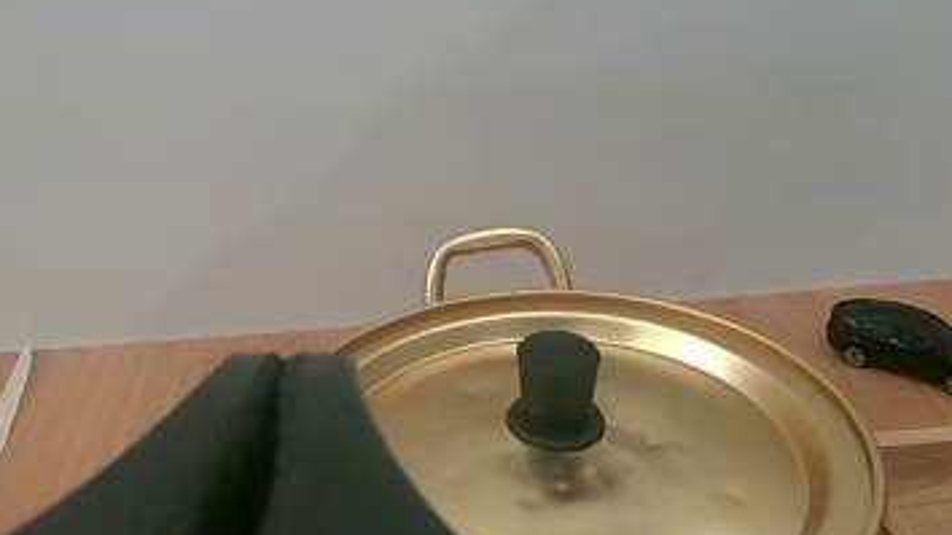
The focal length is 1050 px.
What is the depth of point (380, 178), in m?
0.495
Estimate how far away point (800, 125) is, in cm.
49.9
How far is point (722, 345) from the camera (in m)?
0.345
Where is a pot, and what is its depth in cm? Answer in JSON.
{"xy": [646, 463], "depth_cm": 28.4}
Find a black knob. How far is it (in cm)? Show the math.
Pixel: (552, 415)
Endpoints: (555, 332), (555, 450)
Size in pixels = 450 - 332 = 118 px
Physical size ≈ 3.2 cm
Distance = focal length × physical size / size in pixels = 1050 × 3.2 / 118 = 28.5 cm
